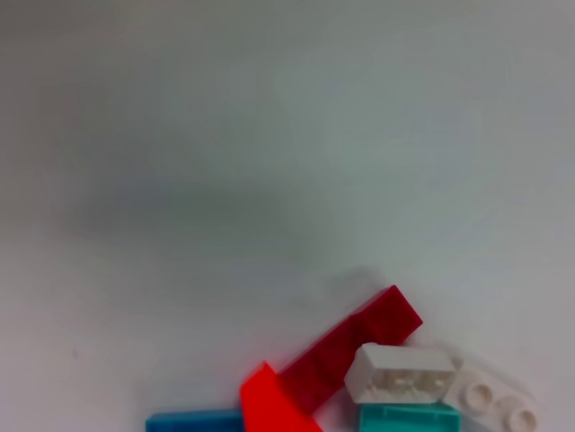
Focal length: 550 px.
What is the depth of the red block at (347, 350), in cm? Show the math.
Real span ≈ 4.8 cm
Endpoints: (290, 395), (408, 303)
Span in the image = √((408 − 290)² + (395 − 303)²) = 150 px
Distance from the camera = focal length × real span ÷ span in the image = 550 × 4.8 ÷ 150 = 17.6 cm
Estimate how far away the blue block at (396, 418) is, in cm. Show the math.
Real span ≈ 3.1 cm
Endpoints: (359, 418), (459, 418)
Span in the image = 459 − 359 = 100 px
Distance from the camera = focal length × real span ÷ span in the image = 550 × 3.1 ÷ 100 = 17.1 cm
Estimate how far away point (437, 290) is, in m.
0.19
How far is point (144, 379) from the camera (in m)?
0.19
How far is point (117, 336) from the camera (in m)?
0.19
